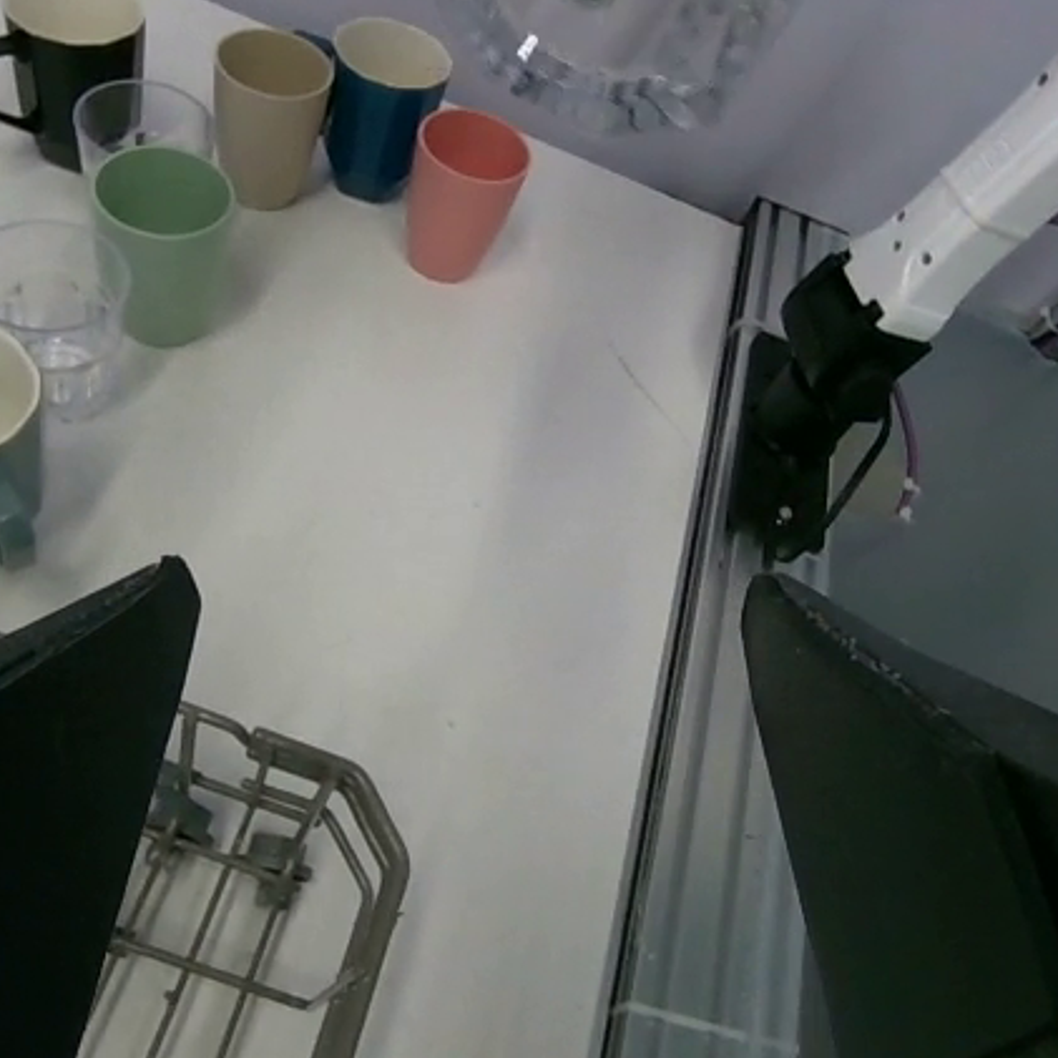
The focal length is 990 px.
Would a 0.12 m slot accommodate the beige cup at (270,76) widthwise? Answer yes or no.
Yes.
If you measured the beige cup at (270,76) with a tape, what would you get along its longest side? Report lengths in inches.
Around 4.6 in.
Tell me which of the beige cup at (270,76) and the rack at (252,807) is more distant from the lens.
The beige cup.
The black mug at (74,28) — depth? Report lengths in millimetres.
Around 631 mm.
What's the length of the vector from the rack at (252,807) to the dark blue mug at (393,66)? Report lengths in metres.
Around 0.532 m.
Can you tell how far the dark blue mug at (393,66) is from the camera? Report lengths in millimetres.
Around 714 mm.
